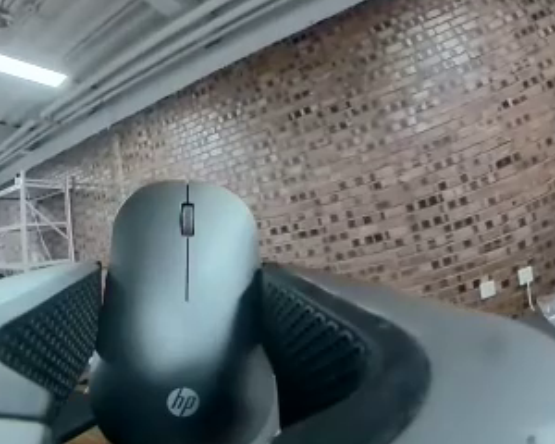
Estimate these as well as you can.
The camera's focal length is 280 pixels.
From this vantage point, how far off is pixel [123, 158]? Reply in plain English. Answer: Somewhere near 237 centimetres.
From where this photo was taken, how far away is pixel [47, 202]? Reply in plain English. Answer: Estimated at 280 centimetres.
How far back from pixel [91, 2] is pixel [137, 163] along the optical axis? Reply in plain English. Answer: Depth difference is 100 centimetres.
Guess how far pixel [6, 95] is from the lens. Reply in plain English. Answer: It's roughly 187 centimetres from the lens.
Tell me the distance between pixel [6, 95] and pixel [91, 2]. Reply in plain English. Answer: They're about 175 centimetres apart.
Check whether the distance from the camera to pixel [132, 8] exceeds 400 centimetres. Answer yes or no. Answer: no
